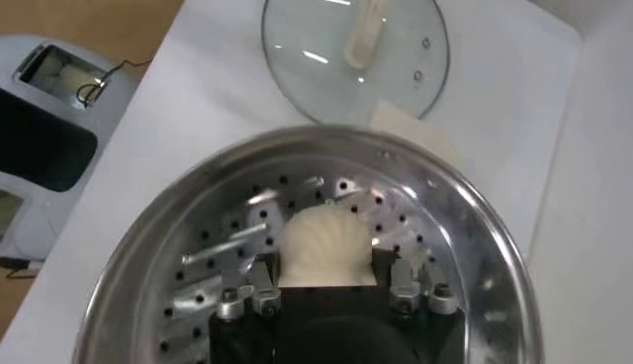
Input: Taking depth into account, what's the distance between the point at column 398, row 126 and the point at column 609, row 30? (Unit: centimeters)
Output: 43.7
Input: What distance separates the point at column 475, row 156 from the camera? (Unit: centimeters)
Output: 48.9
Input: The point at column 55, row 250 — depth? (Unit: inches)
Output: 14.1
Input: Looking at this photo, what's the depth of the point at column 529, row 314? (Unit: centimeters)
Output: 22.4
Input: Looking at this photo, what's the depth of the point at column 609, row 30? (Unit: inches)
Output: 21.9
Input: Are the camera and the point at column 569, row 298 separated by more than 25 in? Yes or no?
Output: no
